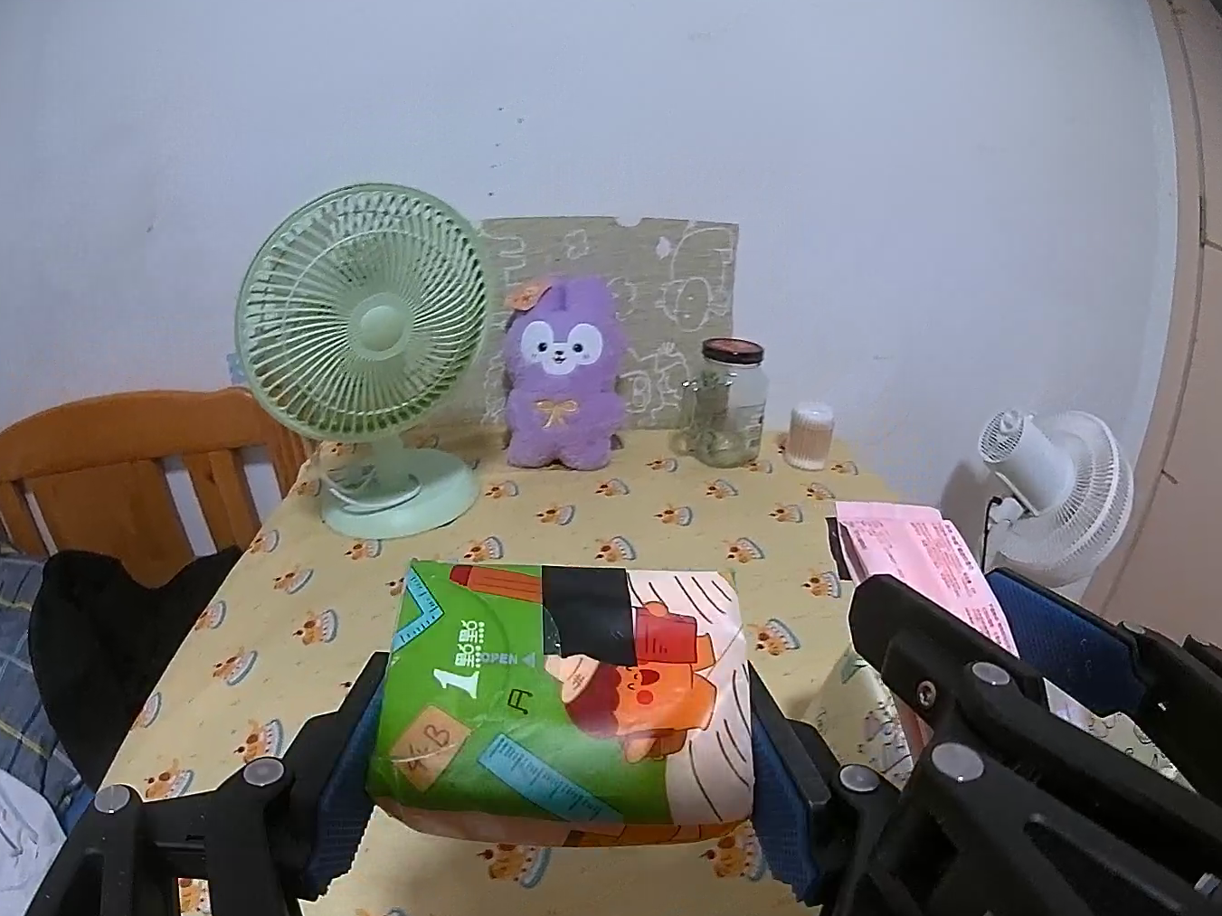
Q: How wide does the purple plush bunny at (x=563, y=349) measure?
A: 12.1 centimeters.
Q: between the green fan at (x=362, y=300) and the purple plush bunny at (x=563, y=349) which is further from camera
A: The purple plush bunny.
